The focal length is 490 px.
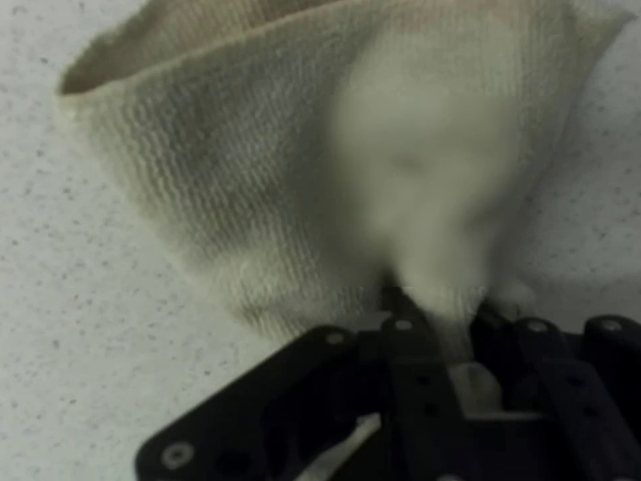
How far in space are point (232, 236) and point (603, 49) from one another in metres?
0.12

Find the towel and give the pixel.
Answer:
[230,174]

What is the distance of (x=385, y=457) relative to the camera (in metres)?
0.09

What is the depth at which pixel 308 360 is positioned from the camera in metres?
0.11

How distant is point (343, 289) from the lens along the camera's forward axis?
0.15m

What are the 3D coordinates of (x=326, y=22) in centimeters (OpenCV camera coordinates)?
(0.1, -5.7, 12.9)

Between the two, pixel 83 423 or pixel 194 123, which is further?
pixel 83 423

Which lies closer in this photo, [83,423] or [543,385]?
[543,385]

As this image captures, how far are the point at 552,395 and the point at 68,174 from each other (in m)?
0.15

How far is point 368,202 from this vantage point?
145 mm

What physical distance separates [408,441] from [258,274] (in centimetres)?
7.8

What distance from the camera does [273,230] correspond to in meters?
0.14

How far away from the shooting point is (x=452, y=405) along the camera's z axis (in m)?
0.09

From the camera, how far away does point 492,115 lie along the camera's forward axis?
13.0 cm

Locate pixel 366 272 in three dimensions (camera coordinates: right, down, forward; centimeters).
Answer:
(1.4, 1.0, 15.0)

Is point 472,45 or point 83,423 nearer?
point 472,45

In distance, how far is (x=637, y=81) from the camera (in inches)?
5.79

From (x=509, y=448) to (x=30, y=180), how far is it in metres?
0.15
